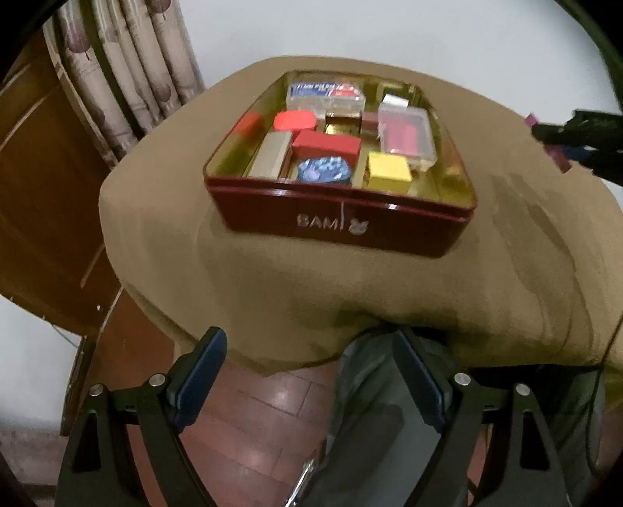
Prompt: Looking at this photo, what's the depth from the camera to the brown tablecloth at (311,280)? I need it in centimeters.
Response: 16.3

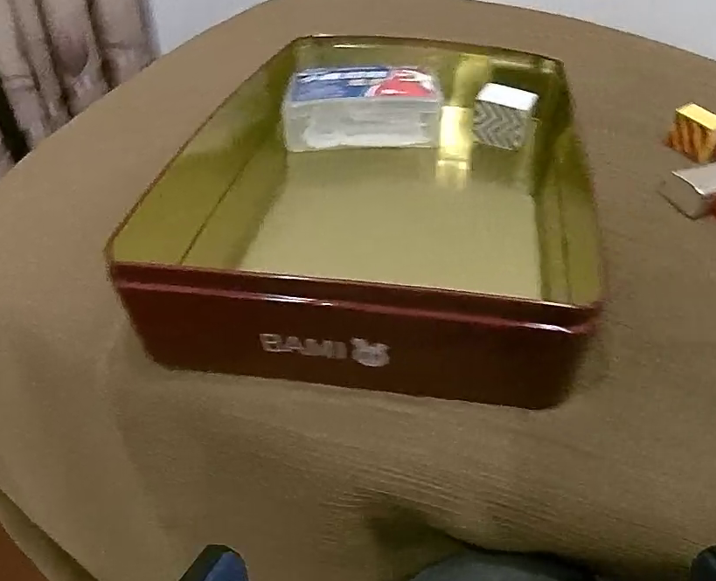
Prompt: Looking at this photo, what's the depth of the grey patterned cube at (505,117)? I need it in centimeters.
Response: 30.3

